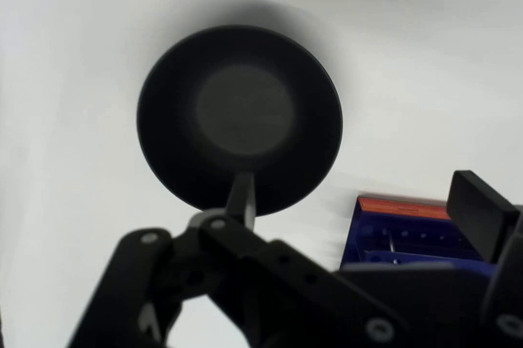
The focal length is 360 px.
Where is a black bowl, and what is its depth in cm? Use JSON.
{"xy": [243, 108], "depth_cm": 36.7}
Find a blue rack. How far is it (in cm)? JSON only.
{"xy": [413, 227], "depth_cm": 40.8}
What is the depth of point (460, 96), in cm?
38.7
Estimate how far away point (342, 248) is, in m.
0.448
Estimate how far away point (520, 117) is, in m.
0.396
